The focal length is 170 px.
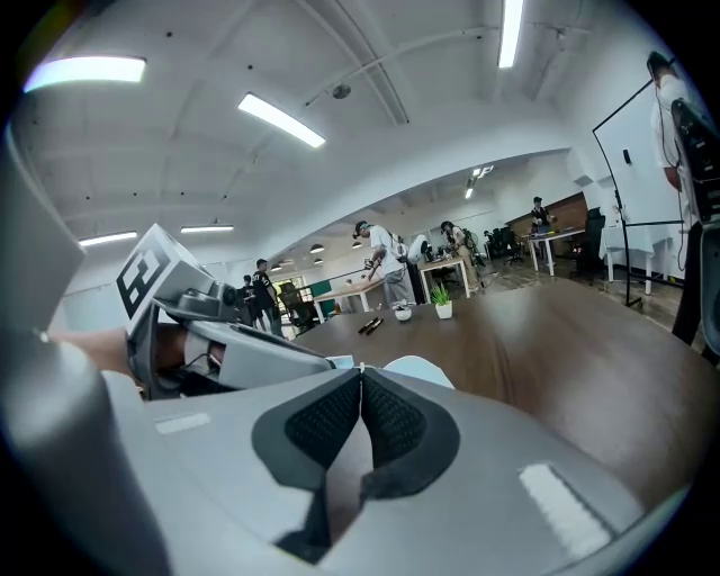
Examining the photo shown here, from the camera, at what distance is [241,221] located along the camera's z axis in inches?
173.50

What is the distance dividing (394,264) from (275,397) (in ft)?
7.318

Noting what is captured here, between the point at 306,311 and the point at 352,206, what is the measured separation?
6.949ft

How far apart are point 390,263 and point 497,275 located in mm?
3058

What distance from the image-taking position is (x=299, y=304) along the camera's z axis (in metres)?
2.913

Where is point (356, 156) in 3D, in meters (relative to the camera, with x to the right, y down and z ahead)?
(-0.132, -2.430, 2.765)

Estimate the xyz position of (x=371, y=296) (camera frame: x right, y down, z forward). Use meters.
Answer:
(0.135, 0.171, 2.589)

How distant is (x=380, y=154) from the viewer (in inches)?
101.59

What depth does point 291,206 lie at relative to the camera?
12.066 feet

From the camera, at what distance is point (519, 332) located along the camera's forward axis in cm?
30.3

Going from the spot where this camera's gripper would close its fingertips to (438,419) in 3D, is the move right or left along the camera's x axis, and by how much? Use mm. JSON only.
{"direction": "right", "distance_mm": 39}

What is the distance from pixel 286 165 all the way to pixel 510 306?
413.6 centimetres

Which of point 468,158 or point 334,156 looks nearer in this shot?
point 468,158

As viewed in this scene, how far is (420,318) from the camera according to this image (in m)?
0.602

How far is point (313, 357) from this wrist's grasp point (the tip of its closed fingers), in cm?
2.8

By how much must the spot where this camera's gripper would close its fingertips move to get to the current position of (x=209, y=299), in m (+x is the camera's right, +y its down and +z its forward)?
(-0.118, -0.041, 0.004)

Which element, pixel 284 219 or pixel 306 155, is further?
pixel 284 219

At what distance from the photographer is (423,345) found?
413 mm

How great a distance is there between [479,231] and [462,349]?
5690mm

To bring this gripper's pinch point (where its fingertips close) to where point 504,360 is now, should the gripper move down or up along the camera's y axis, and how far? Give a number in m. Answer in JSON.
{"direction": "down", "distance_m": 0.088}

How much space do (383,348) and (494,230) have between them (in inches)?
229.10

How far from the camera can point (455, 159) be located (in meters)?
2.098

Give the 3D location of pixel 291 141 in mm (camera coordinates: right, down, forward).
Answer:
(-1263, -2563, 2348)

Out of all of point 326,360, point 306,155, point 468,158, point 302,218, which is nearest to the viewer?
point 326,360

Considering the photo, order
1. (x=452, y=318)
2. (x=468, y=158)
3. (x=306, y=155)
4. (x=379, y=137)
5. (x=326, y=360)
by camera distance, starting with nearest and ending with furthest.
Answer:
(x=326, y=360)
(x=452, y=318)
(x=468, y=158)
(x=379, y=137)
(x=306, y=155)

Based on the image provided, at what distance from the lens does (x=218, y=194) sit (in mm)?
2904

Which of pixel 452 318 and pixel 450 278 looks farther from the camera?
pixel 450 278
